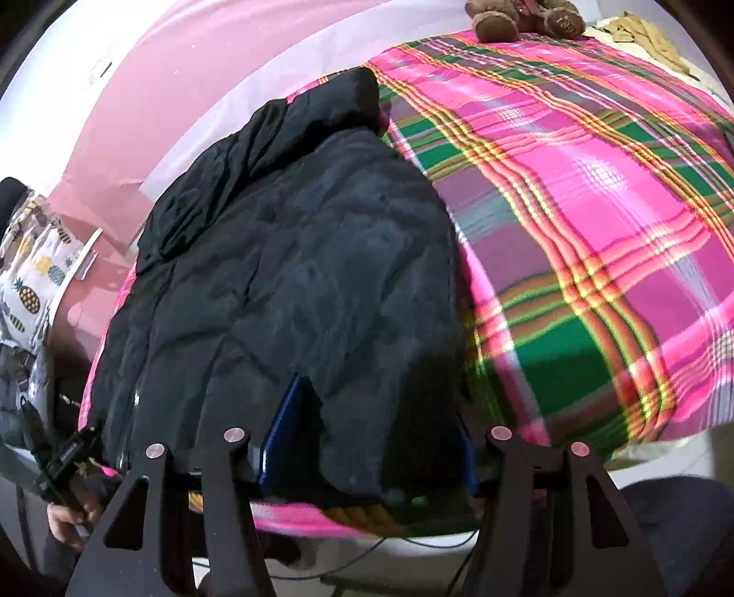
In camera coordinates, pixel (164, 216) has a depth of 12 inches.
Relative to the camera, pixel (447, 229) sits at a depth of 4 inches.
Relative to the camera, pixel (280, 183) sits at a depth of 9 inches.
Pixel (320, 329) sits 5 inches from the camera.
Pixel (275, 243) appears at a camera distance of 7 inches.
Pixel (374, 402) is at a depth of 4 inches.
